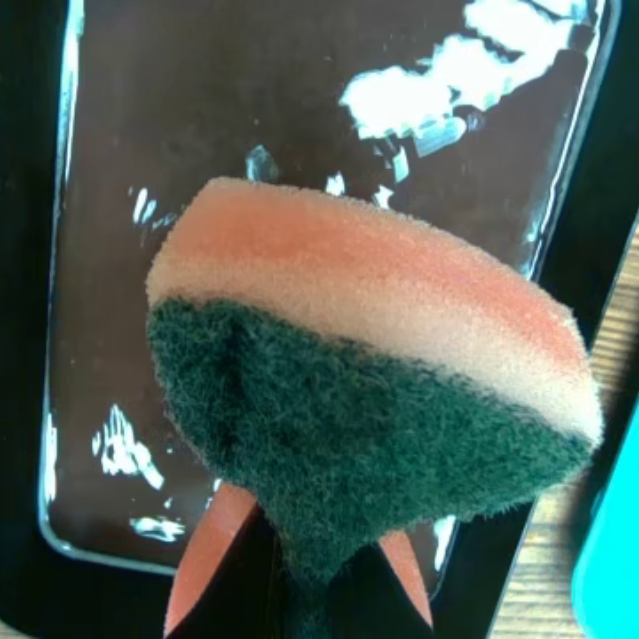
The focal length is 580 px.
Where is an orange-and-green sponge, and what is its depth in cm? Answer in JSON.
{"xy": [375, 384], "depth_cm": 5.9}
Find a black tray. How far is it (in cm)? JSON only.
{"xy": [16, 355], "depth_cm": 19.8}
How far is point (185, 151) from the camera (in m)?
0.20
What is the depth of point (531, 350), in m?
0.06
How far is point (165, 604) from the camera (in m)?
0.24
